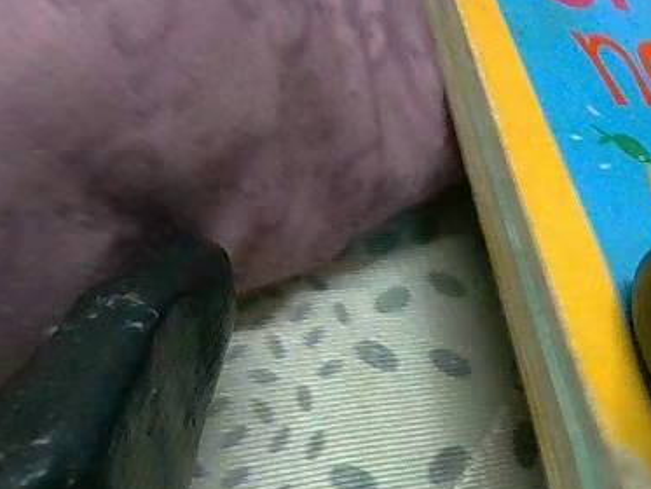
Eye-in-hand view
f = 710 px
Operator: Which is closer: the point at (149, 383), the point at (416, 322)?
Robot: point at (149, 383)
Operator: Which has the larger depth value, the point at (161, 344) or the point at (540, 320)?
Robot: point at (540, 320)
Operator: Range to the point at (278, 348)? Report lengths in centimeters.
Robot: 12.4
Operator: How far does the camera sit from the point at (589, 61)? Report lengths in centimeters.
Robot: 13.9
Operator: How far is the point at (540, 320) away from the point at (149, 383)? Report lengths in centimeters.
Robot: 5.7
Operator: Say how far the point at (161, 344) is from the point at (278, 348). Report lengths in centimeters.
Robot: 4.9
